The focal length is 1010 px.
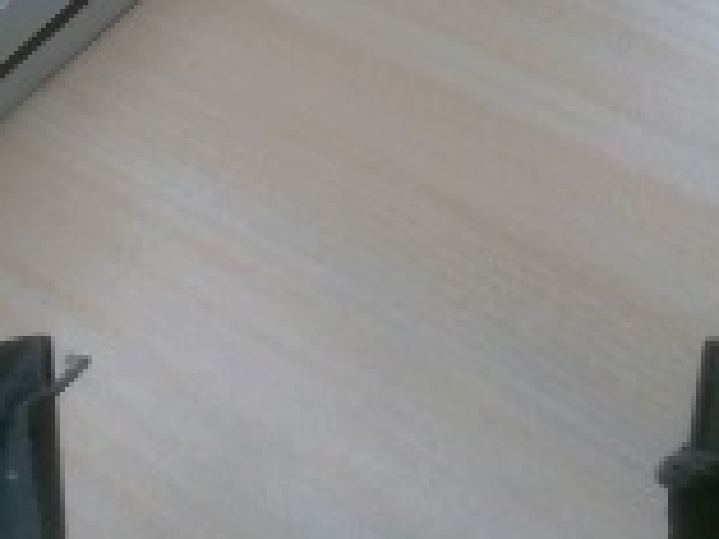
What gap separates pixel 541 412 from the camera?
0.158 metres

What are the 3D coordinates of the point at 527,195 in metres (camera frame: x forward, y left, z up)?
(0.183, -0.029, 0.013)

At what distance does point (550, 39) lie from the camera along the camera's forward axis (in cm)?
20.6

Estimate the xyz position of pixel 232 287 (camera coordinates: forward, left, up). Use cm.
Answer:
(17.1, 2.2, -0.3)

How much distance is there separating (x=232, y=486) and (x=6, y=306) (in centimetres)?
5.2

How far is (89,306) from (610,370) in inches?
3.40

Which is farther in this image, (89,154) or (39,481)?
(89,154)

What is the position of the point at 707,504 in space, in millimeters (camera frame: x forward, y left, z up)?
(95, -32, -22)

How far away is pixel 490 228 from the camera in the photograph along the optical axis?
17.9 cm

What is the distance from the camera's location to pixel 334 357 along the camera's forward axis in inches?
6.41

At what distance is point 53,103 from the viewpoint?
0.195 metres

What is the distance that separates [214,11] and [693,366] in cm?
11.9

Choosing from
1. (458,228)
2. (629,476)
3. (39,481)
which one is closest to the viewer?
(39,481)

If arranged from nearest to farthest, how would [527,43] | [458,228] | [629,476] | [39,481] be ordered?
1. [39,481]
2. [629,476]
3. [458,228]
4. [527,43]

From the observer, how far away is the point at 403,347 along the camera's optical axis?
164 mm

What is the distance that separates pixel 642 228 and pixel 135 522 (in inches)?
3.91

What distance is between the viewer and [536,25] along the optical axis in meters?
0.209

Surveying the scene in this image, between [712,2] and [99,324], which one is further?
[712,2]

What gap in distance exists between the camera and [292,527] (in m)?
0.146

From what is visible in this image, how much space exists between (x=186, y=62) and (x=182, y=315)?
0.061m

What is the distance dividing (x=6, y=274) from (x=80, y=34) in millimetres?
56

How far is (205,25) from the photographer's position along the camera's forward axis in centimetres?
20.9

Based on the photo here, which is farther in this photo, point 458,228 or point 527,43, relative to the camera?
point 527,43
